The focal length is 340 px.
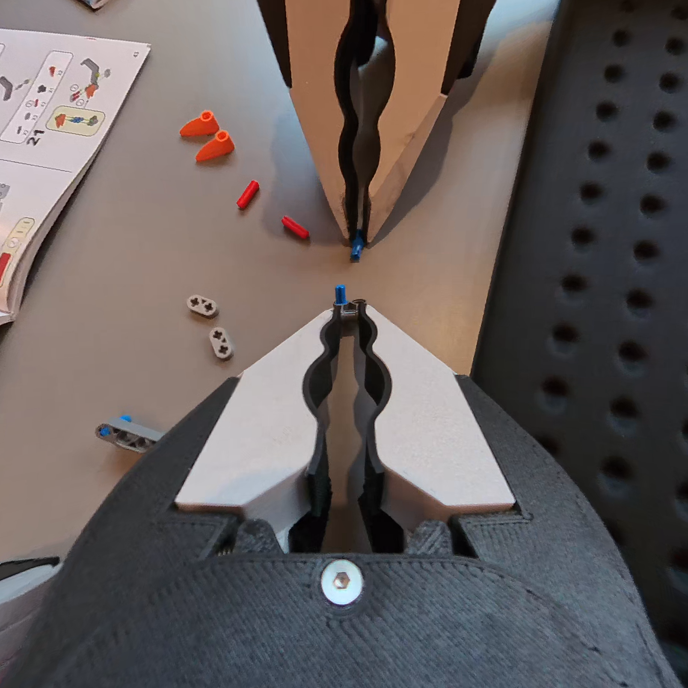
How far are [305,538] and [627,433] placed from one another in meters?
0.127

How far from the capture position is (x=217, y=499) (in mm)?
66

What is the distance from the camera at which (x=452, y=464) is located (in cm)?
7.1

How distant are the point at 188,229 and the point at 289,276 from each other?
6.2cm

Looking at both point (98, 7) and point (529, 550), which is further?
point (98, 7)

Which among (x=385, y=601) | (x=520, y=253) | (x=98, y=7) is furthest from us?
(x=98, y=7)

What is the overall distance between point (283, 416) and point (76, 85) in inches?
10.58

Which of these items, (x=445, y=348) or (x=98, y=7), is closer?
(x=445, y=348)

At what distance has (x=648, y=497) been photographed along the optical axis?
0.114 m

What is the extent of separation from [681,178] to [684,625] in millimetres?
163

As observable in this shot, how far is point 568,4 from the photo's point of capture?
6.78 inches

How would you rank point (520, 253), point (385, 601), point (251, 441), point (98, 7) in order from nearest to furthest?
point (385, 601)
point (251, 441)
point (520, 253)
point (98, 7)

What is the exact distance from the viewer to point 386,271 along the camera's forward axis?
167 mm

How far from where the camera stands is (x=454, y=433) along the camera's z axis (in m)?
0.078

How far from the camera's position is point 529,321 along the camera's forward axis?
5.22 inches

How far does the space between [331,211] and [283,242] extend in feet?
0.097

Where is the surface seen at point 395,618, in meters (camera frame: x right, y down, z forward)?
(0.007, 0.037, 0.047)

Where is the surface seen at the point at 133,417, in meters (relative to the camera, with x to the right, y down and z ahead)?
(-0.098, 0.034, 0.163)

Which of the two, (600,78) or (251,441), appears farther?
(600,78)

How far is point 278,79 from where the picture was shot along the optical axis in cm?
20.3

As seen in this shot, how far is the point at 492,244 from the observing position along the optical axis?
6.46 inches

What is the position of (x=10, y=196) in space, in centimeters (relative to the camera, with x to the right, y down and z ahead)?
(-18.3, -8.1, 19.3)

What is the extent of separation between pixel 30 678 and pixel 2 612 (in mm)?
93
